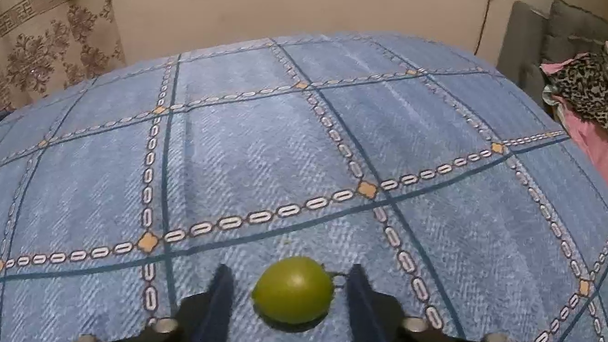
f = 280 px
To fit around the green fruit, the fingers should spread 3.0 cm.
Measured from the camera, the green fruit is 10.2 cm away.
